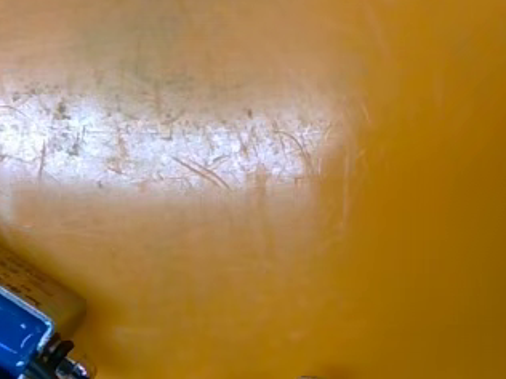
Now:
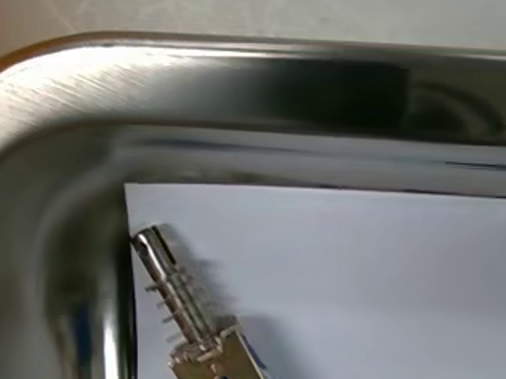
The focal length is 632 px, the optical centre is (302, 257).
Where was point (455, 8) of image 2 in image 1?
out of view
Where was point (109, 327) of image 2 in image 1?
out of view
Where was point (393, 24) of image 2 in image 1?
out of view
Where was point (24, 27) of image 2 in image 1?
out of view
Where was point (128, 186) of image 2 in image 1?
out of view
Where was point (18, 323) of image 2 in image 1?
out of view
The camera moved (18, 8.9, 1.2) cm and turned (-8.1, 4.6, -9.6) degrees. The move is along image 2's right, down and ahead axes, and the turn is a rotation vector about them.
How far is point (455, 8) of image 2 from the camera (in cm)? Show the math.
Same point in image 1: out of view, so can't triangulate
Depth by eye ≈ 10.6 cm
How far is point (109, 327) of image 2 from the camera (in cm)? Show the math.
Same point in image 1: out of view, so can't triangulate
Depth by eye ≈ 12.3 cm
